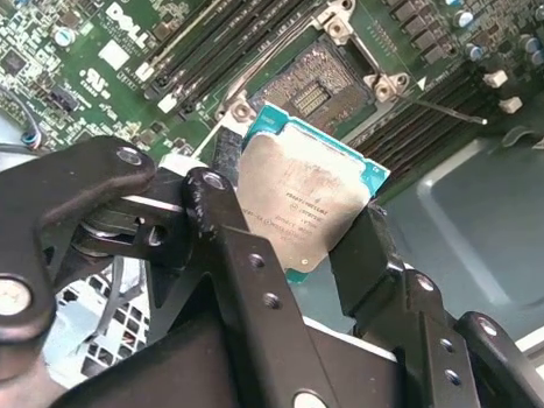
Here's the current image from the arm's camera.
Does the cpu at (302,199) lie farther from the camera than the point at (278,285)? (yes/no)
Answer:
Yes.
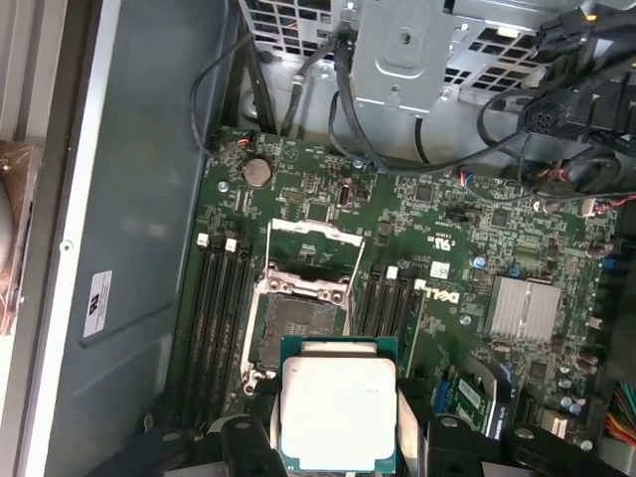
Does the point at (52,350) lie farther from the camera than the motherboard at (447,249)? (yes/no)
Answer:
No.
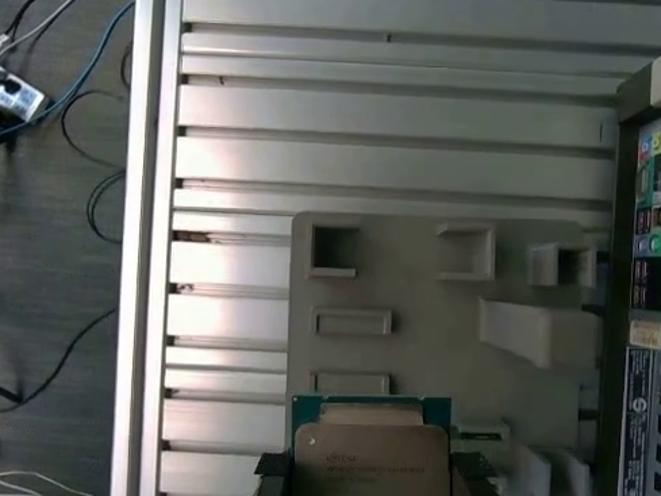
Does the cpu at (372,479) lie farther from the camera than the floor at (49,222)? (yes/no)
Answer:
No.
